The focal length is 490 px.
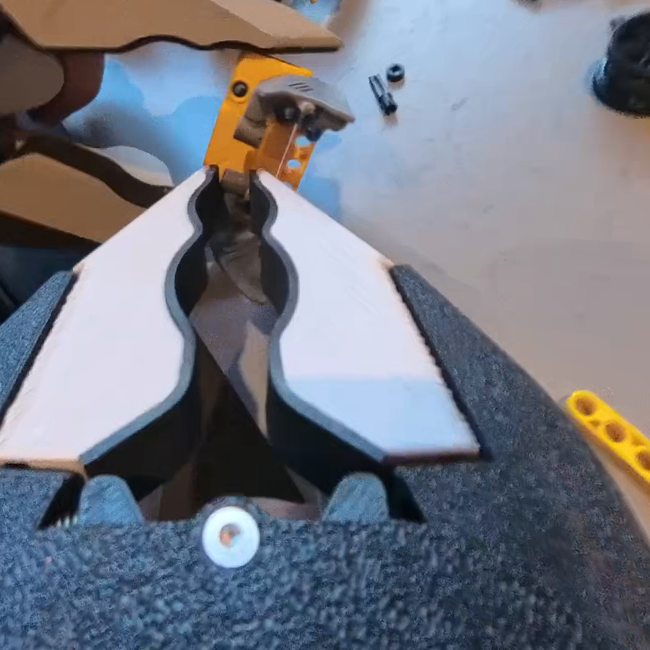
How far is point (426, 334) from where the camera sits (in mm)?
89

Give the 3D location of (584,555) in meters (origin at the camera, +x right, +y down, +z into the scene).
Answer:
(0.027, 0.024, 0.067)

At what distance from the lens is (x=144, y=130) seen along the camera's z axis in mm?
211

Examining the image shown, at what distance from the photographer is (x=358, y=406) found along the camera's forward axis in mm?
76

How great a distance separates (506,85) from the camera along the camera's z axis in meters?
0.194

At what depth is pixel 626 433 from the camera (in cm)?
14.8

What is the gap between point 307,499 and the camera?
0.157 meters

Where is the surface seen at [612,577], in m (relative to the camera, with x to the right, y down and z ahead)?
(0.029, 0.025, 0.066)

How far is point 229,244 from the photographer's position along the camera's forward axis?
0.146m

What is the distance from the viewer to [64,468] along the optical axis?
0.205 feet

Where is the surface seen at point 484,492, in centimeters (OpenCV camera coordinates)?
(1.8, 1.9, 7.0)

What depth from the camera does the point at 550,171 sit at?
0.181 m
